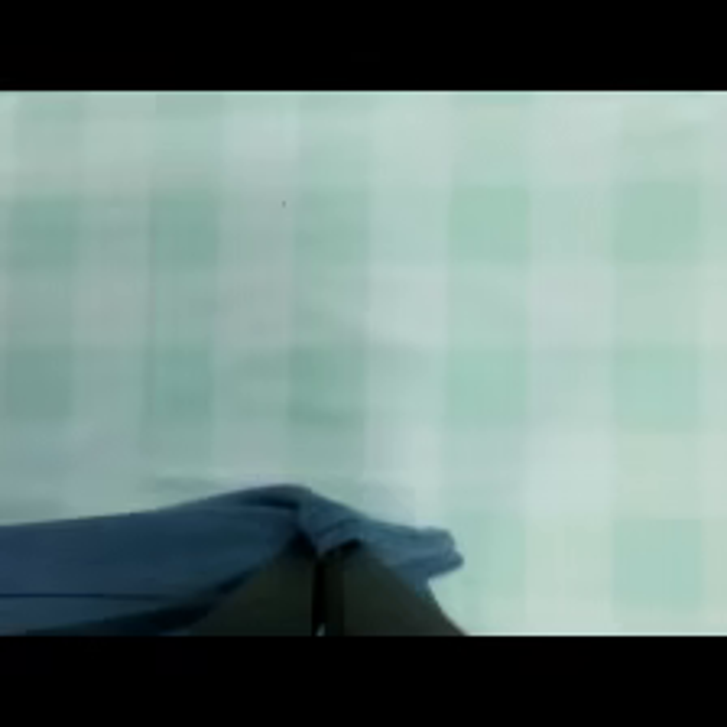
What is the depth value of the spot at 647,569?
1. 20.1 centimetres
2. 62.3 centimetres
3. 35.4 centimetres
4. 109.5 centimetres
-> 3
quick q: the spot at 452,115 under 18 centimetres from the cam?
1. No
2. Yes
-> 1
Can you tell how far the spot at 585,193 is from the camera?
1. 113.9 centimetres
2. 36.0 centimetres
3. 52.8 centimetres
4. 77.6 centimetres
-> 2
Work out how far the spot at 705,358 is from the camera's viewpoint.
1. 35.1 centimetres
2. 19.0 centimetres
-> 1
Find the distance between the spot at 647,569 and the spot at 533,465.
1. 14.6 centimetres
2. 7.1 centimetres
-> 2
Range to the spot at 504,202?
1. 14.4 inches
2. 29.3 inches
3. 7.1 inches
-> 1
